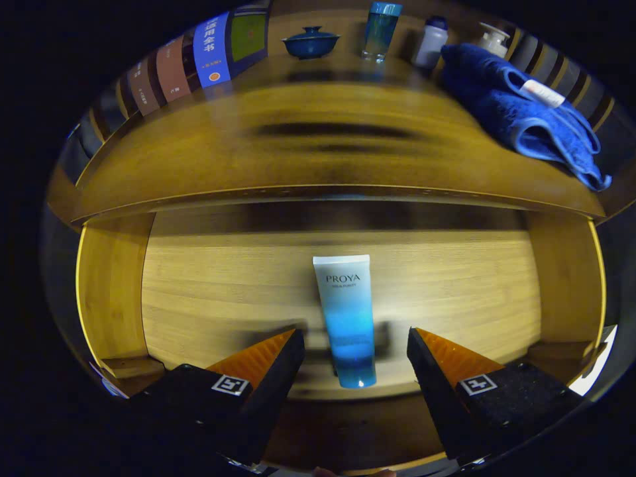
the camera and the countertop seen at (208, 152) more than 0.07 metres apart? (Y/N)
Y
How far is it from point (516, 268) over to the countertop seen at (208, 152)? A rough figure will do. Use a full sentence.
The countertop seen at (208, 152) lies at a distance from point (516, 268) of about 0.29 metres.
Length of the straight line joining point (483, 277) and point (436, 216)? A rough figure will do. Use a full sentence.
Measured point to point, point (483, 277) and point (436, 216) are 0.08 metres apart.
